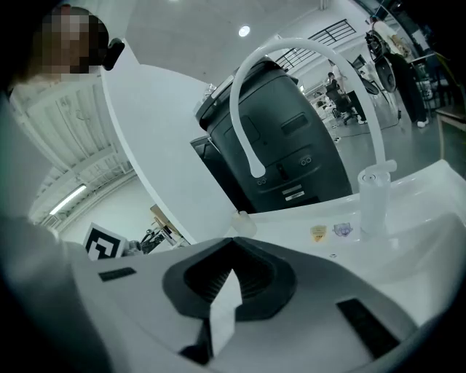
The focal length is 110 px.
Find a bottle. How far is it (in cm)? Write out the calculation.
Location: (244, 224)
Edges: (235, 231), (251, 220)
Apparent size = sqrt((251 - 235)^2 + (231 - 220)^2) = 19 px
Physical size ≈ 6.5 cm
Distance from the camera = focal length * physical size / apparent size = 110 * 6.5 / 19 = 37.6 cm
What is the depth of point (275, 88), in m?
0.361
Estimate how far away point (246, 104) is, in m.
0.429
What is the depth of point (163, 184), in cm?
35.1
